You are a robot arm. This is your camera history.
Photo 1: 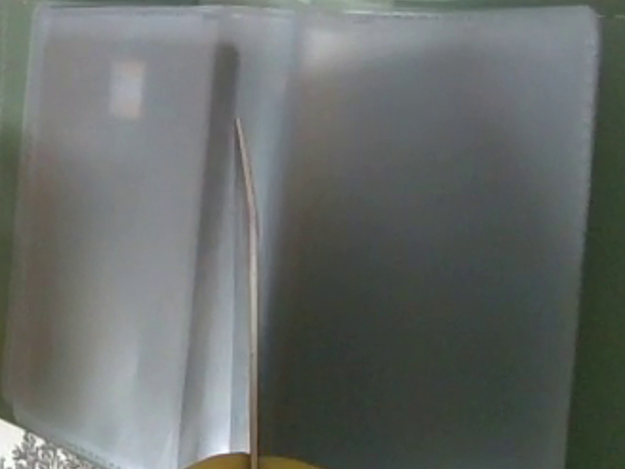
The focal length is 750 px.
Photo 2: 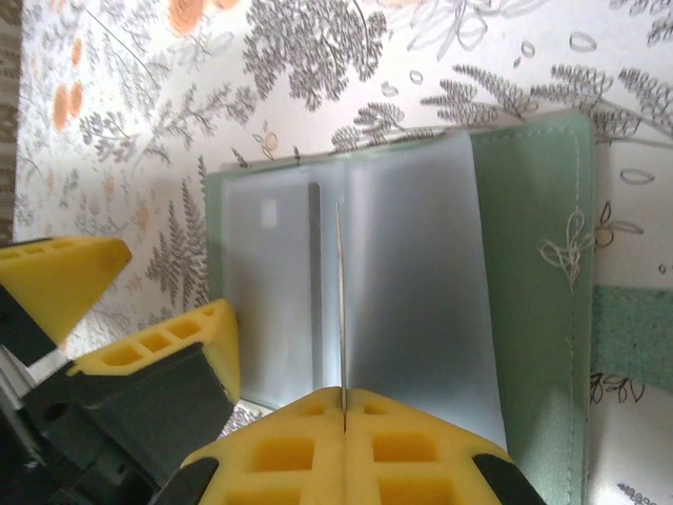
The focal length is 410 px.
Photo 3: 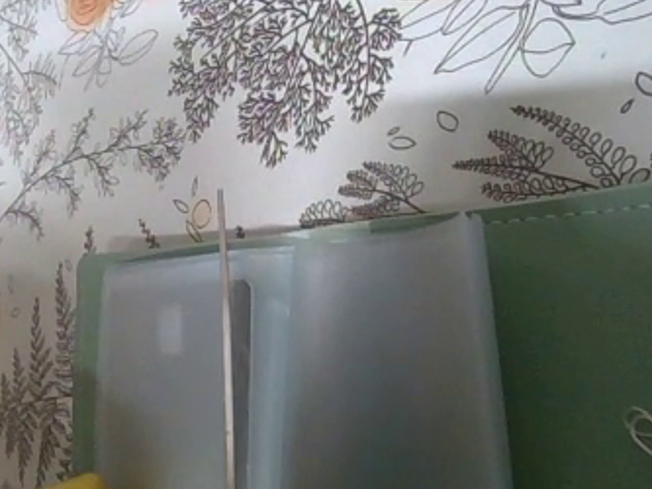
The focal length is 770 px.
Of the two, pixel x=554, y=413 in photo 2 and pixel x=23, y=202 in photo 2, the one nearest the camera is pixel x=554, y=413 in photo 2.
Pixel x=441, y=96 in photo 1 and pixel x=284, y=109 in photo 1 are 1.1 inches apart.
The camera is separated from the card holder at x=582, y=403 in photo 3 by 4.6 inches.
